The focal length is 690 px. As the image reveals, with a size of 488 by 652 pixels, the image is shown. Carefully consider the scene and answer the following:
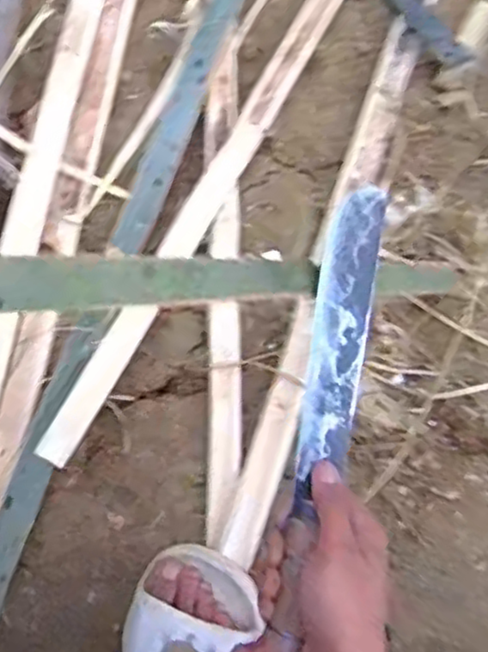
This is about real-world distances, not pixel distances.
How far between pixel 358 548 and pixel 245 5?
59.6 centimetres

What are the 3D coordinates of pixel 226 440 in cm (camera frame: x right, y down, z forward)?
(-2.0, 10.6, 64.1)

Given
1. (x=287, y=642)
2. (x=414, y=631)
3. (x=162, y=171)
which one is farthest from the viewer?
(x=162, y=171)

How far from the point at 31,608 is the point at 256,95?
0.548m

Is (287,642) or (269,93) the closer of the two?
(287,642)

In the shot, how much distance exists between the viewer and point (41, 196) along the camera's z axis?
0.654m

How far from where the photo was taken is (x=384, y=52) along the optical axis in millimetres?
771

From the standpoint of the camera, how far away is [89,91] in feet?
2.323

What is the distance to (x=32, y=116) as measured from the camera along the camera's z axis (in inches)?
27.53

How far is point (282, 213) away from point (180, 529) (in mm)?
331

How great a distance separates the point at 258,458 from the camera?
0.631m

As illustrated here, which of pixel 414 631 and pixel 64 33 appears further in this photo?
pixel 64 33

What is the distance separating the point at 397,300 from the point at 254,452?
209 millimetres

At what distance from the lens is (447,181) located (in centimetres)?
74.8

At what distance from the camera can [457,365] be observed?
2.280 ft

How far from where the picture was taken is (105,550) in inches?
24.53

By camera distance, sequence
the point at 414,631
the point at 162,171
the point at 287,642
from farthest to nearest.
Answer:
the point at 162,171 > the point at 414,631 > the point at 287,642

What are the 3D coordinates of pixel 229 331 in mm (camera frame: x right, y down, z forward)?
(-17, 5, 657)

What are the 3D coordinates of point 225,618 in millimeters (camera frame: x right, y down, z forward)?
(-19, 244, 581)

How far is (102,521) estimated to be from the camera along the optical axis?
62.6 centimetres

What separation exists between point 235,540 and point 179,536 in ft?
0.176

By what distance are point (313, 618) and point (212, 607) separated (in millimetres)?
194

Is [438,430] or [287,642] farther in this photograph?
[438,430]
